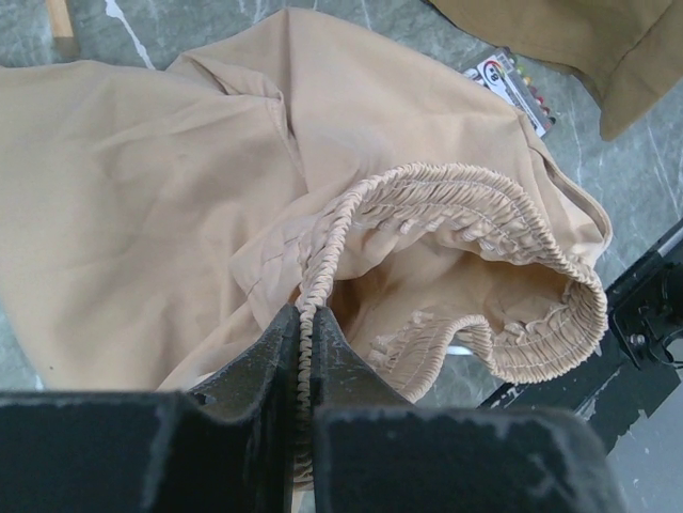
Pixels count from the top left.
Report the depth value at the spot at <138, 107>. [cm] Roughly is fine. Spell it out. Twenty-nine centimetres
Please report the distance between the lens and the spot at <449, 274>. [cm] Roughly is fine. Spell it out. Twenty-three centimetres
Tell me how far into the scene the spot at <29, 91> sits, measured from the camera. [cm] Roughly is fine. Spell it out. Twenty-seven centimetres
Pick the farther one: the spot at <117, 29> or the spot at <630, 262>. The spot at <630, 262>
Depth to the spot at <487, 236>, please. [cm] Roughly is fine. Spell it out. Twenty-one centimetres
